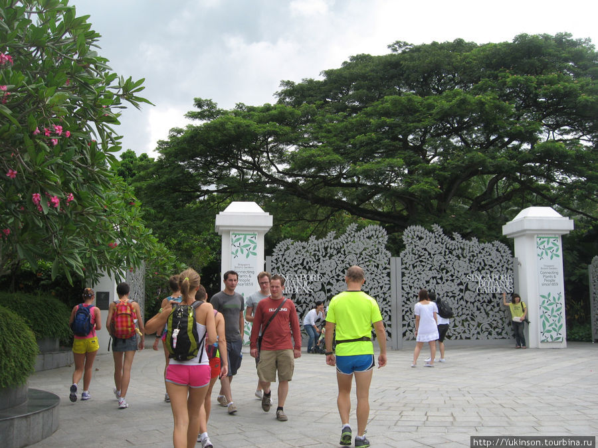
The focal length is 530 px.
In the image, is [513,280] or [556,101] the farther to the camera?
[556,101]

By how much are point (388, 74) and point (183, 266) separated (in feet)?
35.0

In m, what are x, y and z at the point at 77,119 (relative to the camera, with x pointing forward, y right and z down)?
(6.05, -2.51, -1.19)

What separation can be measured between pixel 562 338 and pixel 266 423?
31.2ft

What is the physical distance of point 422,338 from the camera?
384 inches

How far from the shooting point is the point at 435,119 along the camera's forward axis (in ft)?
55.0

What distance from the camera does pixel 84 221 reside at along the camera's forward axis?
19.5 feet

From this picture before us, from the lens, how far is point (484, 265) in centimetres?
1302

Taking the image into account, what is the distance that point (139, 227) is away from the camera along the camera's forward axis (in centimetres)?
1031

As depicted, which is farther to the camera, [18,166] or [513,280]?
[513,280]

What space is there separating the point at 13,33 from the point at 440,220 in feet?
45.5

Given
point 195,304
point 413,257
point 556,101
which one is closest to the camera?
point 195,304

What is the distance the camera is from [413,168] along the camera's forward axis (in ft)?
55.3

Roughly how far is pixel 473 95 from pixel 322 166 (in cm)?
552

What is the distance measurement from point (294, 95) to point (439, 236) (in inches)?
449

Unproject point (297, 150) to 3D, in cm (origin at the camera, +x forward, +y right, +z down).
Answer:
(1792, -6, -247)

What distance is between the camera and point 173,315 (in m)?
4.24

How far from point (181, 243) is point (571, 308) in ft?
42.0

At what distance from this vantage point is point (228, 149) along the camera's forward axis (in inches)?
720

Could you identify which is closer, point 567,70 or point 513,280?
point 513,280

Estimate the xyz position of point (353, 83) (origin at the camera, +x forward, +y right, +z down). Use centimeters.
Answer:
(2105, 213, -552)

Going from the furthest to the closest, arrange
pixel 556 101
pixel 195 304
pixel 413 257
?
pixel 556 101, pixel 413 257, pixel 195 304

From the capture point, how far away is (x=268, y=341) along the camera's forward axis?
6.01 metres
